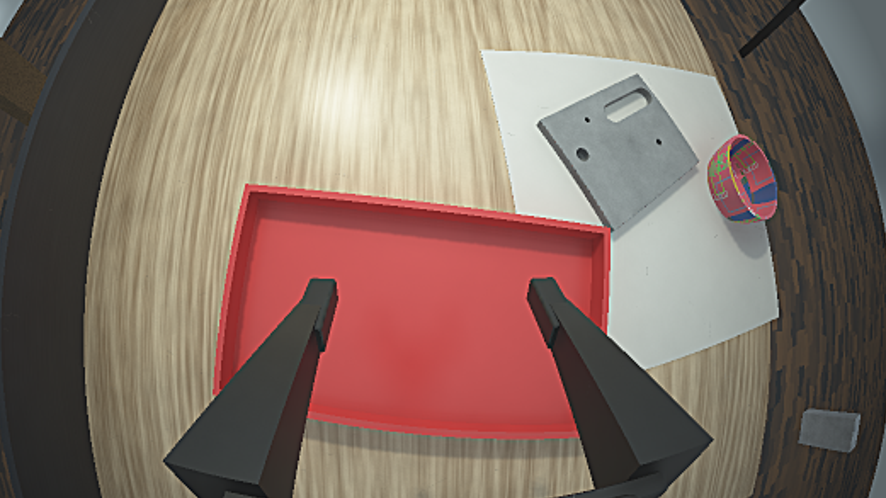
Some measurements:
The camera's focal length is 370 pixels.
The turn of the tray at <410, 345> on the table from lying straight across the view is 6 deg.
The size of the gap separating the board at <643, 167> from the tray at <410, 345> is 1.4 cm.
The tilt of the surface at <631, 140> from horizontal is 0 deg.
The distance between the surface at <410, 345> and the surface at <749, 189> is 45.5 cm.
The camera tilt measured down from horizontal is 78 deg.
